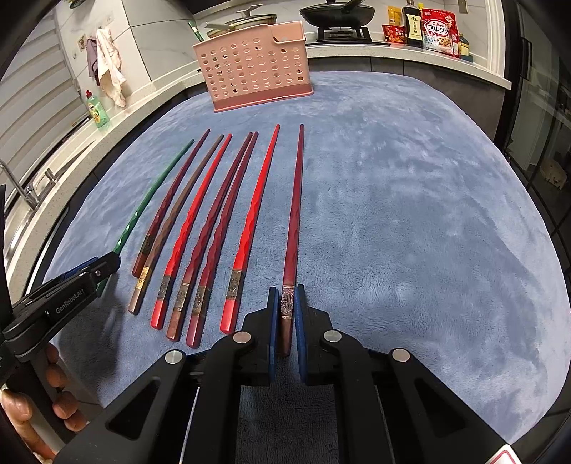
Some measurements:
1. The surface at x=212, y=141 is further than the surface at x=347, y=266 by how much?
by 0.134 m
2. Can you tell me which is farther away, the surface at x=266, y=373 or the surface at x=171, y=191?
It's the surface at x=171, y=191.
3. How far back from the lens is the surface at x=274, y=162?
It's 0.205 m away.
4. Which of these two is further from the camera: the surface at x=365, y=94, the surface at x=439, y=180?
The surface at x=365, y=94 is further away.
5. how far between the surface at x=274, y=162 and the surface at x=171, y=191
It's about 0.112 m.
